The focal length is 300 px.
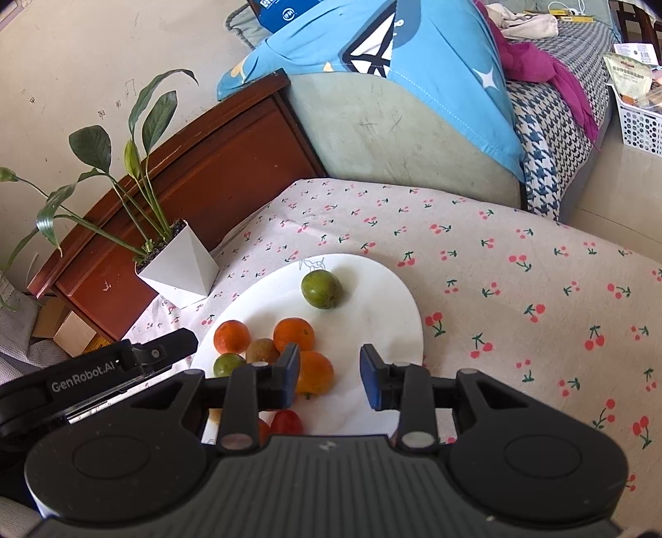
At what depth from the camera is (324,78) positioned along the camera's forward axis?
1.090 ft

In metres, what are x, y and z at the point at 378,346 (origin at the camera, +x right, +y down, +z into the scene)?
(0.034, 0.043, 0.193)

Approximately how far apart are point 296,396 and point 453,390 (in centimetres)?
13.8

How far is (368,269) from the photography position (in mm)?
236

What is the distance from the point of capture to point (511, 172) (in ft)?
0.870

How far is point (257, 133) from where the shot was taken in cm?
41.8

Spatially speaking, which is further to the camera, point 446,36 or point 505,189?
point 505,189

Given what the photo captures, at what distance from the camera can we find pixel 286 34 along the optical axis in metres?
0.311

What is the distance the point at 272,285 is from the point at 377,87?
23.8cm

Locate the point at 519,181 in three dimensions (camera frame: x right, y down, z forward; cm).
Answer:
(21.4, -10.7, 28.2)

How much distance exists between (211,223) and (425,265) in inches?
12.91

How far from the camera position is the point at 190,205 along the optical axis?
40.5cm

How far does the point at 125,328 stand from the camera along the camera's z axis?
1.323ft

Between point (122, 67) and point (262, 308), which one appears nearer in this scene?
point (262, 308)

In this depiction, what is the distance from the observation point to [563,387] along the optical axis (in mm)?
123

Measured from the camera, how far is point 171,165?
0.364 metres

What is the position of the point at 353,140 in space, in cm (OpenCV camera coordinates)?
(3.7, -19.0, 39.3)

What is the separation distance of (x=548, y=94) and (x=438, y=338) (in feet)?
1.365

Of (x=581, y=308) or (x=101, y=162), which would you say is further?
(x=101, y=162)

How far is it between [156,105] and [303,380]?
0.379 m

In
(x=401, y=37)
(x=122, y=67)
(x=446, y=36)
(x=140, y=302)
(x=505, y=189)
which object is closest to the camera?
(x=446, y=36)

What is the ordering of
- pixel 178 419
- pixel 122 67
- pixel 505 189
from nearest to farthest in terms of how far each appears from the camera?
pixel 178 419 → pixel 505 189 → pixel 122 67

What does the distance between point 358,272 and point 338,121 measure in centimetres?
25.4
